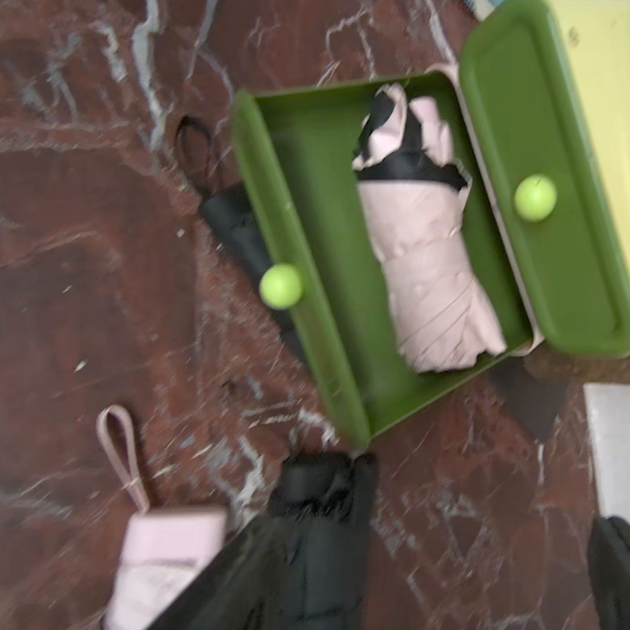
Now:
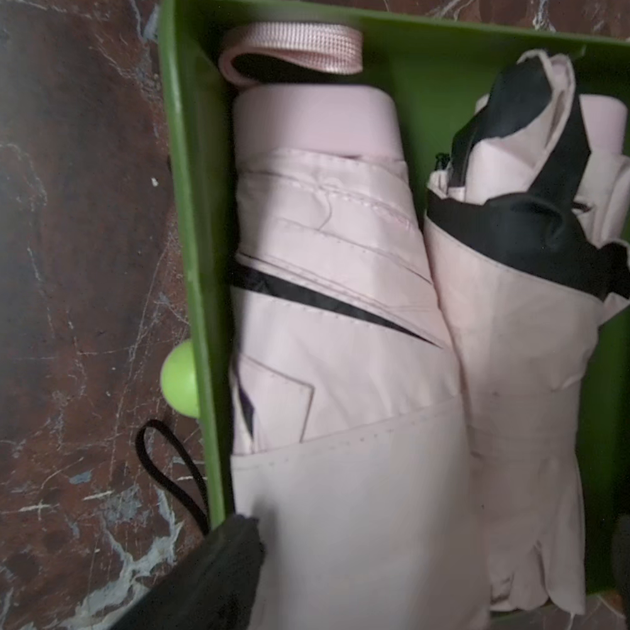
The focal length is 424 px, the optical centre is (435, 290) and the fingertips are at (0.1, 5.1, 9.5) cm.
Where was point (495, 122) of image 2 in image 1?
[374, 124]
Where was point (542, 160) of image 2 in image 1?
[405, 128]
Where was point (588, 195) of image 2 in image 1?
[428, 143]
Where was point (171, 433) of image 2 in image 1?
[236, 394]
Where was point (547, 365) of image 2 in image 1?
[440, 225]
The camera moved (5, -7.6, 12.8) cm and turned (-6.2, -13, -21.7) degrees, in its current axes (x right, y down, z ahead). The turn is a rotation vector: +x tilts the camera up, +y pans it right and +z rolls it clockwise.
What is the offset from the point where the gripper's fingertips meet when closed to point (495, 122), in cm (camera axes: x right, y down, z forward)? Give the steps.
Match in image 1: (374, 124)
Lens distortion: small, but non-square pixels can throw off triangulation
Depth ≈ 12.4 cm
Right of the camera ≈ 1.8 cm
Down from the camera ≈ -4.6 cm
From the fingertips = (right, down, depth) - fingertips = (1.8, -4.6, 12.4) - (0.1, 5.1, 9.5) = (1.7, -9.7, 2.9) cm
Between the fingers? no
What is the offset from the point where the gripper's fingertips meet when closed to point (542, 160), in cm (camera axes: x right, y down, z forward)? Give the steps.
Match in image 1: (405, 128)
Lens distortion: small, but non-square pixels can throw off triangulation
Depth ≈ 12.2 cm
Right of the camera ≈ 3.1 cm
Down from the camera ≈ -3.5 cm
From the fingertips = (right, down, depth) - fingertips = (3.1, -3.5, 12.2) - (0.1, 5.1, 9.5) = (3.0, -8.6, 2.7) cm
Between the fingers? no
